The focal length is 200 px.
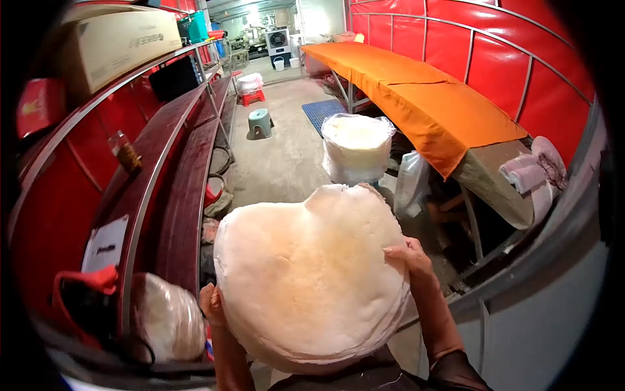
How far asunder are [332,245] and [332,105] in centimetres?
281.5

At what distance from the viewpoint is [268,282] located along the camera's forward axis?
31.2 cm

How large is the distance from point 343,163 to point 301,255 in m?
0.949

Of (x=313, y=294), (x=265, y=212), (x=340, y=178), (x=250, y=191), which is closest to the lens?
(x=313, y=294)

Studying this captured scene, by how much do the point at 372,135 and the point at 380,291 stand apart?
1084mm

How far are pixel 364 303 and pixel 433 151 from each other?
106.5cm

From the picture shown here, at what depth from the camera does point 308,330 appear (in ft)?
0.925

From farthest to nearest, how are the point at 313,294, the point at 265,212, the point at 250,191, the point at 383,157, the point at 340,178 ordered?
the point at 250,191 → the point at 340,178 → the point at 383,157 → the point at 265,212 → the point at 313,294

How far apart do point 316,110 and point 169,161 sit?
2.112 metres

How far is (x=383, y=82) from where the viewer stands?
137.7 cm

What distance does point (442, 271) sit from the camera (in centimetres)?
121.6

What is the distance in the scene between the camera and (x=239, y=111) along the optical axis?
2.907 metres

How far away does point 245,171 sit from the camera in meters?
2.055

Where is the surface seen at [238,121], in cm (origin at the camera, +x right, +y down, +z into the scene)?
(-111.3, -117.7, 285.2)

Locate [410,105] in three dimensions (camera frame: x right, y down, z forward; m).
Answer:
(0.683, -0.616, 1.129)

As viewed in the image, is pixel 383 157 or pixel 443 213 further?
pixel 443 213

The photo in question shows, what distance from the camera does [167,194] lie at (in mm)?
1097

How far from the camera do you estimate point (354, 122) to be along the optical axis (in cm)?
127.8

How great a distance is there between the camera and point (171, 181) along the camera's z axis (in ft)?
3.840

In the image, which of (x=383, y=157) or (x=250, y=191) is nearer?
(x=383, y=157)

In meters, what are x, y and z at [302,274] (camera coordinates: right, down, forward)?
(-0.014, 0.155, 0.381)

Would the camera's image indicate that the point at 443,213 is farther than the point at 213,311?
Yes

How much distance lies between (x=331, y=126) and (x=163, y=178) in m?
1.300
